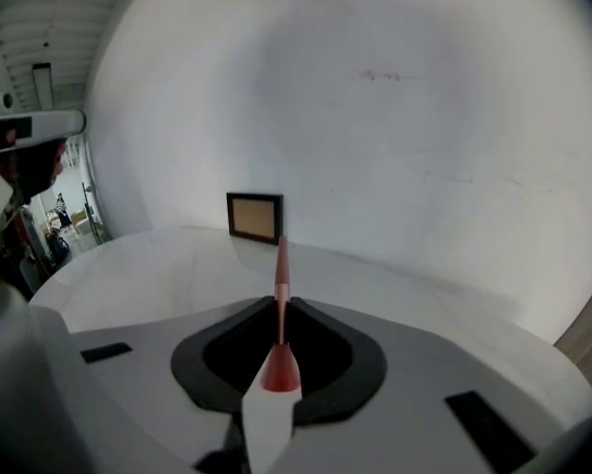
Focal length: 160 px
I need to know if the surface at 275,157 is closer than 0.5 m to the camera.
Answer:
yep
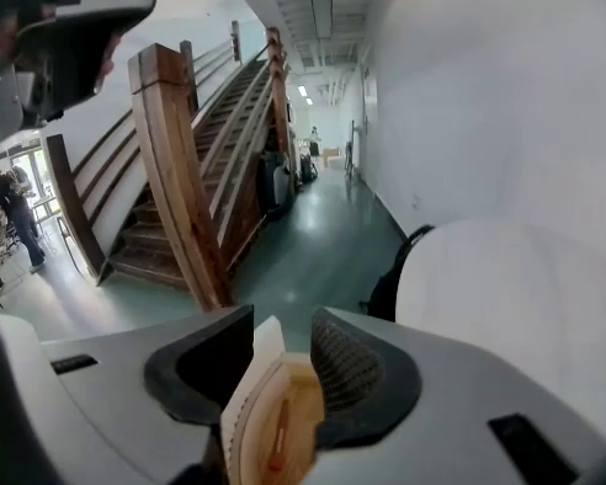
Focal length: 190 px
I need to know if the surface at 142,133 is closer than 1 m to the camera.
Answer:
yep
